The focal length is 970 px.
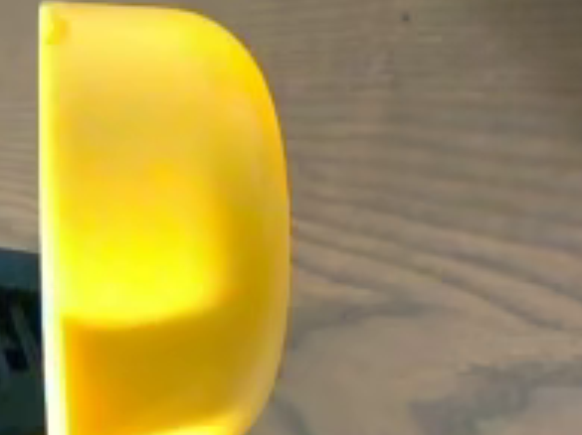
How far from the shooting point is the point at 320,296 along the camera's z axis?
33.6 cm

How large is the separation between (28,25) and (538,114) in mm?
357

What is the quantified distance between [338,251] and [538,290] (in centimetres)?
7.6

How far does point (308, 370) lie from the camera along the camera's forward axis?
0.339m

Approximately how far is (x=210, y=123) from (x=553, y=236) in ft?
0.564

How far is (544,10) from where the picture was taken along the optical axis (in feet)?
0.902

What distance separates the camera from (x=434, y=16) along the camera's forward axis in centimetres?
30.4

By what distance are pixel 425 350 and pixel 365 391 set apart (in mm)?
28

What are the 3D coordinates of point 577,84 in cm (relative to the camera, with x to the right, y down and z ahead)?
(6.8, -3.3, 26.6)

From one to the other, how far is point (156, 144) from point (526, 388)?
7.31 inches

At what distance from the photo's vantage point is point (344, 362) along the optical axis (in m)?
0.325

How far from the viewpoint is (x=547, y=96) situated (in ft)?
0.894

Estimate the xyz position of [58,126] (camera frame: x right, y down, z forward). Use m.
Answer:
(-0.026, -0.010, 0.106)

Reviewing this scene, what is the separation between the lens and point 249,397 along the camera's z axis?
0.113 metres

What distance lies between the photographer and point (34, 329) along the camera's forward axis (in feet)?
0.474

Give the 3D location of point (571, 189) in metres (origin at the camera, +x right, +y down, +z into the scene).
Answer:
(0.067, -0.007, 0.265)

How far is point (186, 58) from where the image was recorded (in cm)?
11.8
